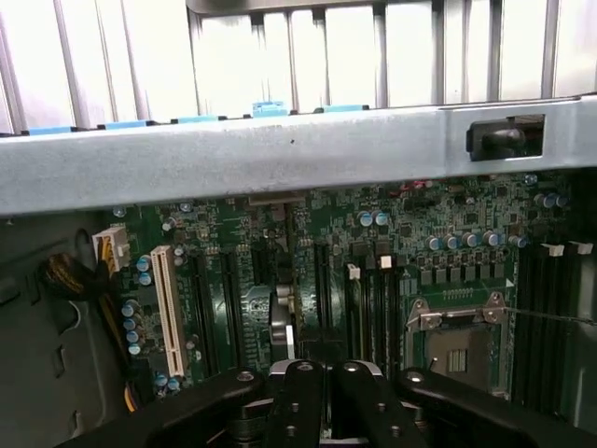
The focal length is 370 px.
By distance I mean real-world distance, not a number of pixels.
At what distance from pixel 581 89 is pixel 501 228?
0.381 ft

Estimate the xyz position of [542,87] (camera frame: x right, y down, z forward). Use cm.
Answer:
(17.3, -10.0, 25.6)

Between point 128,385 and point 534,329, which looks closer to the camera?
point 128,385

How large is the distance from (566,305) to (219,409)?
0.28 metres

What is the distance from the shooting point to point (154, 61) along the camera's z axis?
237 mm

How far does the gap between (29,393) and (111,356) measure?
7.7 centimetres

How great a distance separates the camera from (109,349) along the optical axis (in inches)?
9.34

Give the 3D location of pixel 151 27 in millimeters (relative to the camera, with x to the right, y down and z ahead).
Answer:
(-94, -129, 233)

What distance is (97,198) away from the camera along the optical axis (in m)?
0.08

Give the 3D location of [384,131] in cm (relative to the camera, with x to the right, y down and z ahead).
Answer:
(2.0, -2.3, 8.5)

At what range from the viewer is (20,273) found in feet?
0.54

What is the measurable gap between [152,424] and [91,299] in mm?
125

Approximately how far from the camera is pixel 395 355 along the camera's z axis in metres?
0.26

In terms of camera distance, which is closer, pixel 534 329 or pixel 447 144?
pixel 447 144

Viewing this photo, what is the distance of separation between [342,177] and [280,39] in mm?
191

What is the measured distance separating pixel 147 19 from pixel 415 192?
0.20m

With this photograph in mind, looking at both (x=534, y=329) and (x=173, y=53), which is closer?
(x=173, y=53)

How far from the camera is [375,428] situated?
0.255 feet

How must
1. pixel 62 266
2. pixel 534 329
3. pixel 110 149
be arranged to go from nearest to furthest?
pixel 110 149 → pixel 62 266 → pixel 534 329

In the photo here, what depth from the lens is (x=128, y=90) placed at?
23.9 centimetres

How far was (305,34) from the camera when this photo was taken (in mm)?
240

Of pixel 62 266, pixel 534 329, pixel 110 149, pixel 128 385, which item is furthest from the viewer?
pixel 534 329

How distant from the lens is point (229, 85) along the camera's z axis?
243 mm
